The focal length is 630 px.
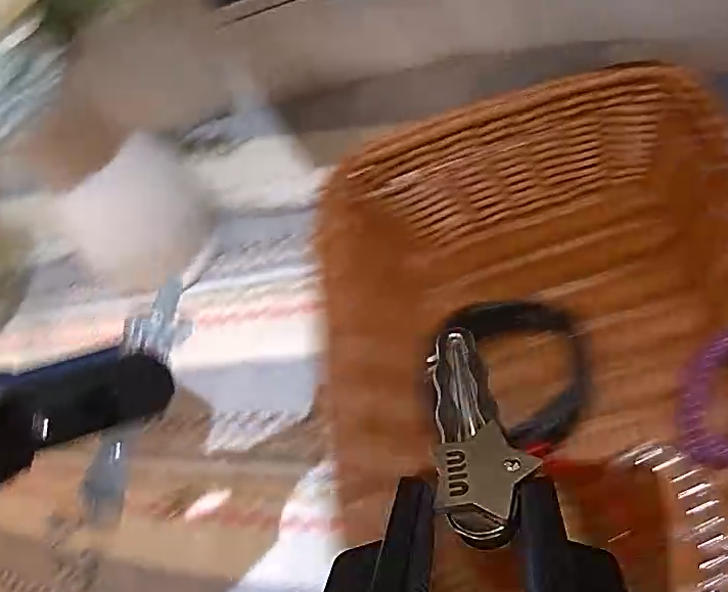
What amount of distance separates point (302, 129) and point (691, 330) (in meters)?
0.285

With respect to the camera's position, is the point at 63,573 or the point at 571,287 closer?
the point at 571,287

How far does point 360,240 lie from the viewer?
29.7cm

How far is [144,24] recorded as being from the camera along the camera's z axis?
0.401 metres

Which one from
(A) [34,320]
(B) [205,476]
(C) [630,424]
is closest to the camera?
(C) [630,424]

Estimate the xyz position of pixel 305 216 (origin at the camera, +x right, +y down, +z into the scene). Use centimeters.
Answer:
(-3.9, -5.2, 41.2)

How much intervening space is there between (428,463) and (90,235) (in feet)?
0.838

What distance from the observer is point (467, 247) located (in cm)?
32.2

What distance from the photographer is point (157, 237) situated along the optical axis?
1.261 feet

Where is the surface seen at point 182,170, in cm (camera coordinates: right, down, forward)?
(-12.1, -8.2, 39.7)

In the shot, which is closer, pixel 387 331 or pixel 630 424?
pixel 630 424

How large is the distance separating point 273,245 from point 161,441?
5.62 inches

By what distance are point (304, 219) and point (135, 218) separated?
110mm

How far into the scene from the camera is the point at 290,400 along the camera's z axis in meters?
0.335

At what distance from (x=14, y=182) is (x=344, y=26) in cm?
40.0

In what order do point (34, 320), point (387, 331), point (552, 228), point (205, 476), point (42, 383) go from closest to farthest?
point (42, 383) < point (387, 331) < point (552, 228) < point (205, 476) < point (34, 320)

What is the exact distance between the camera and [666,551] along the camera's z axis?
19.9cm

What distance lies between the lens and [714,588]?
184 mm

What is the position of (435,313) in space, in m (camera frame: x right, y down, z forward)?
(0.034, 0.008, 0.306)

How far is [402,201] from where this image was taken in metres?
0.317

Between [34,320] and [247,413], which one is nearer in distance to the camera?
[247,413]

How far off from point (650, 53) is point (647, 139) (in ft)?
0.309

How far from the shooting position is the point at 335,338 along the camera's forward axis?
25.3 centimetres
